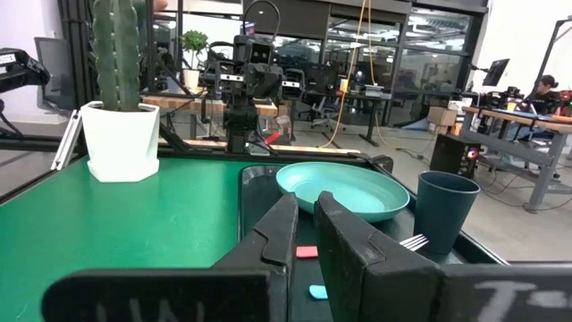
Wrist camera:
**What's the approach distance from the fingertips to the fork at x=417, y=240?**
26.2 cm along the approach axis.

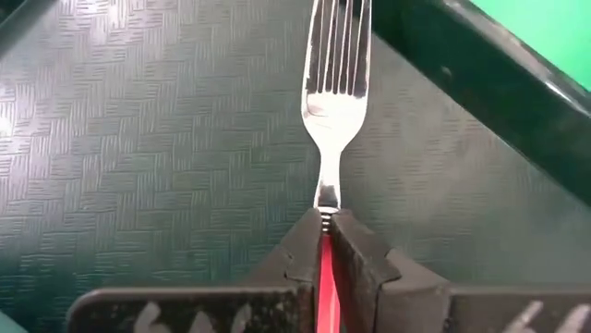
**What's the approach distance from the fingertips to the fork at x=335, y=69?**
3.4 cm along the approach axis.

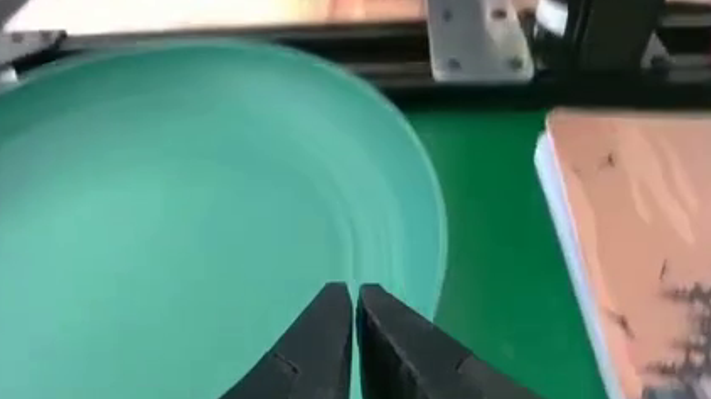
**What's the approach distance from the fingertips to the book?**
11.0 cm along the approach axis.

